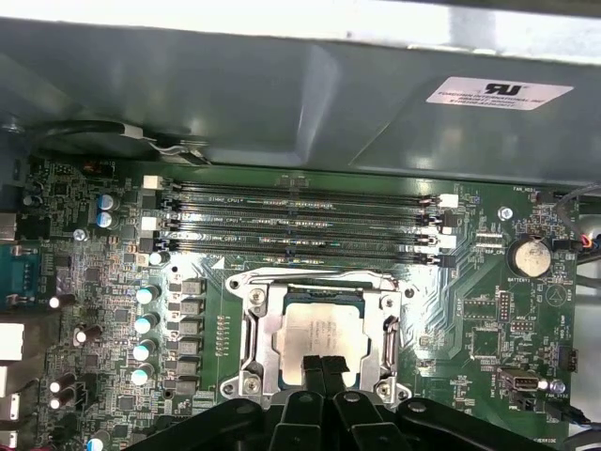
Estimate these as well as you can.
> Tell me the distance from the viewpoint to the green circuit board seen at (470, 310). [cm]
about 20.4 cm
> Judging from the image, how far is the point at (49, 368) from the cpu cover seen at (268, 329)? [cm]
about 11.7 cm
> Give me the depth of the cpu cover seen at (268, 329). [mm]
about 192 mm
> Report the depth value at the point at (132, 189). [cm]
about 19.7 cm
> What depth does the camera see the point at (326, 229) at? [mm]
about 199 mm
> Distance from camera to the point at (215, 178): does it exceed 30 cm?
no
